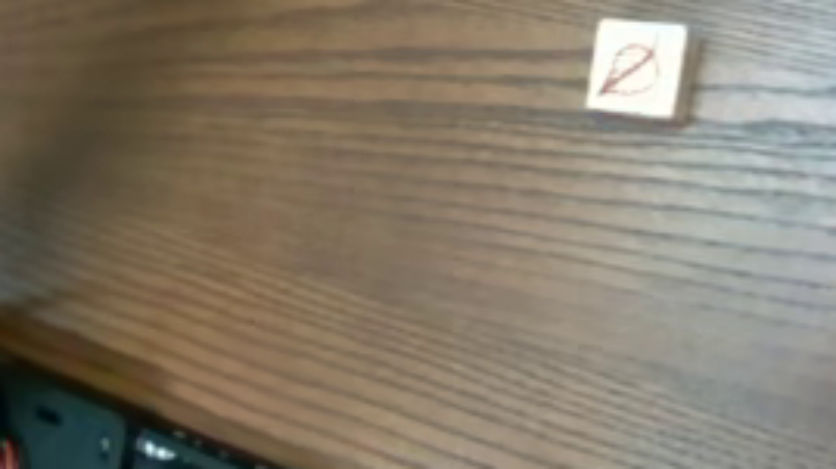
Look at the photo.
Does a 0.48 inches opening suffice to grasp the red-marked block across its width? no
